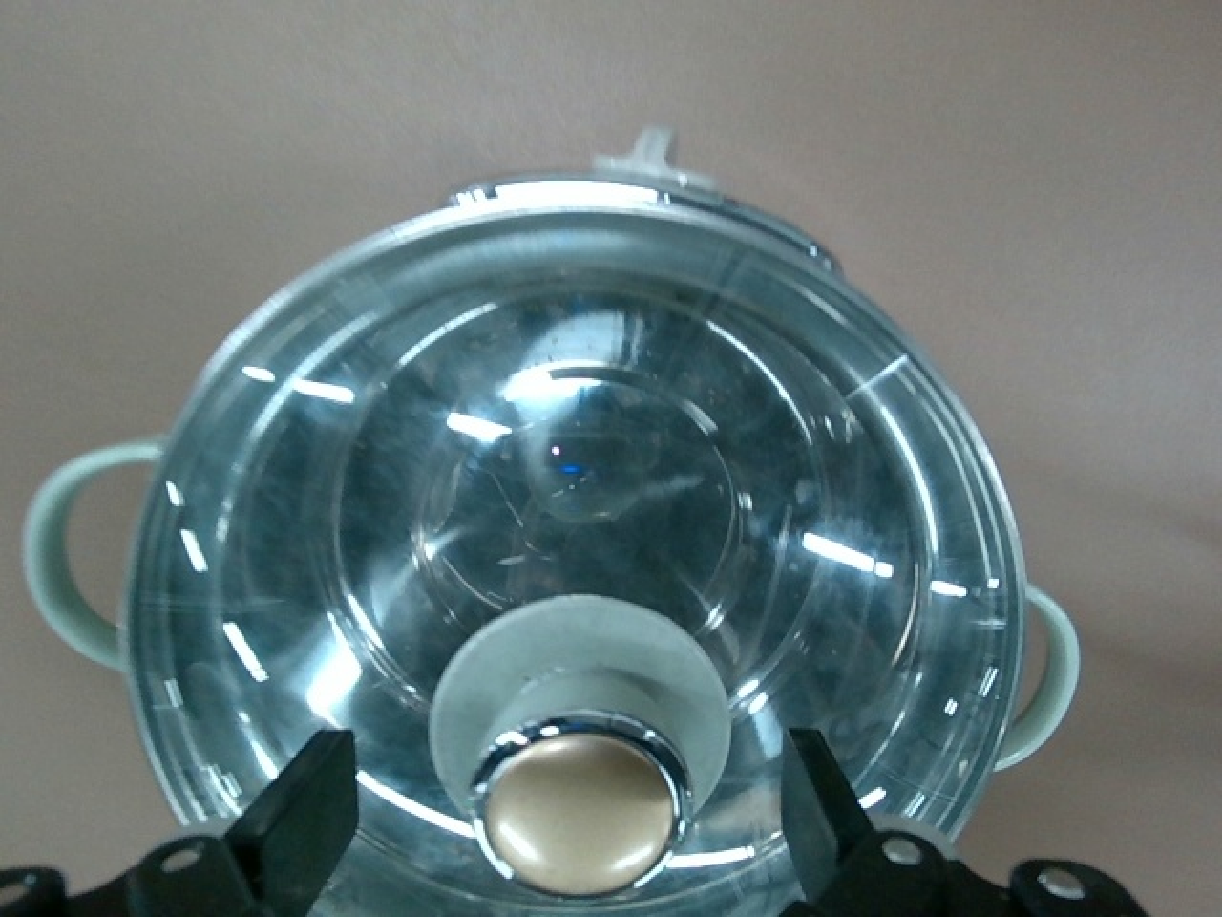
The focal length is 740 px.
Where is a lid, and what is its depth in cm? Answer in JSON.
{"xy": [613, 386], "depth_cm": 22.7}
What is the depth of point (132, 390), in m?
0.31
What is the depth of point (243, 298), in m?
0.30
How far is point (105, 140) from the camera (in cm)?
28.7
